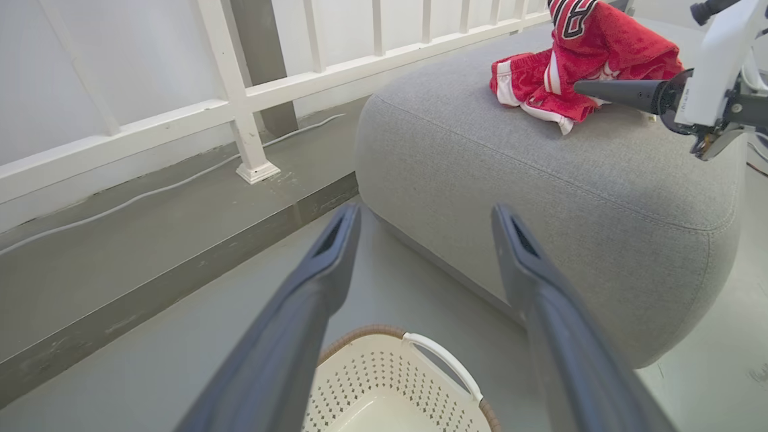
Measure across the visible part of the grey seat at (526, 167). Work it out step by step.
Physical size ≈ 48.3 cm
Edges: (388, 86), (723, 283)
Size in the image = sqrt((723 - 388)^2 + (283 - 86)^2) = 389 px
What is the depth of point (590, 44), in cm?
35.2
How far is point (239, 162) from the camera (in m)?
0.763
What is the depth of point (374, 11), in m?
0.778
